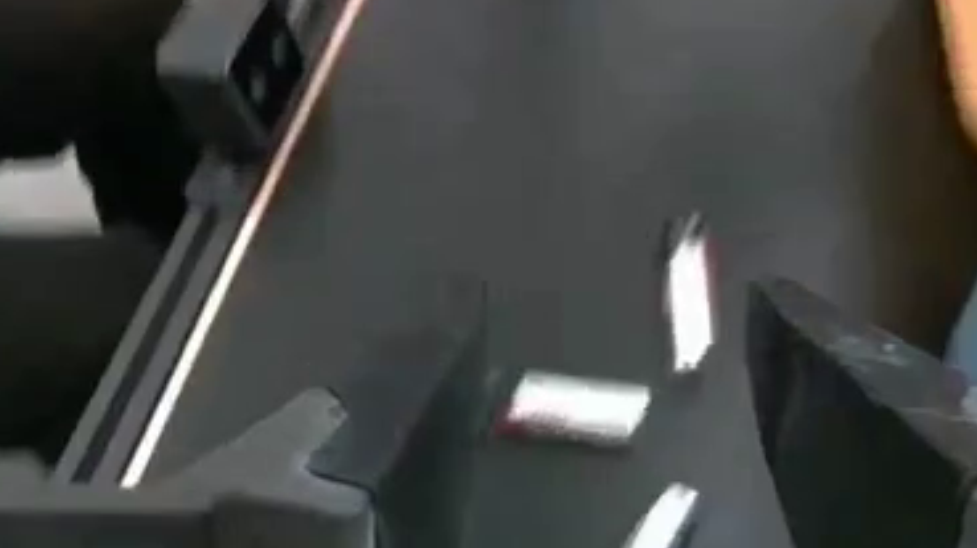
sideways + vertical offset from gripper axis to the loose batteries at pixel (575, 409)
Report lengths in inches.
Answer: right 0.2 inches / down 4.1 inches
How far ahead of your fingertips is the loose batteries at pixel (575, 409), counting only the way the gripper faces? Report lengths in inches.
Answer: 4.8 inches
